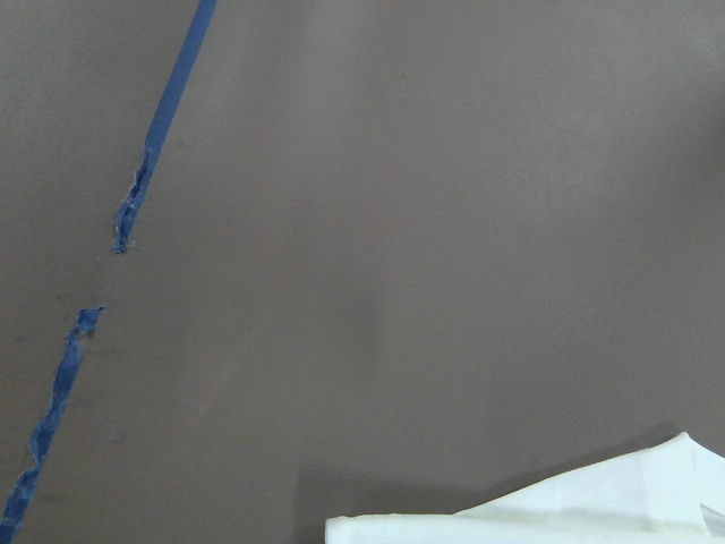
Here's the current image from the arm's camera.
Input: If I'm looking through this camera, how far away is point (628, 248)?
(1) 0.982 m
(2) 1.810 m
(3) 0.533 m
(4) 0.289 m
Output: (4)
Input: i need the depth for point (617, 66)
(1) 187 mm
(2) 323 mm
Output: (2)
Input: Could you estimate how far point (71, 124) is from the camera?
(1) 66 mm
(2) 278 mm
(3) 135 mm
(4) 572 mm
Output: (2)
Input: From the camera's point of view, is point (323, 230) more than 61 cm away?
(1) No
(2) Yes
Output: (1)
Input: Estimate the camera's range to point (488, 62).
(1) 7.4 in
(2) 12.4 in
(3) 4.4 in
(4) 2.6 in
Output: (2)
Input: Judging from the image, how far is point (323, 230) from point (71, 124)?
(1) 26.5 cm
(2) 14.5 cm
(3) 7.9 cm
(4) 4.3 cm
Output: (2)
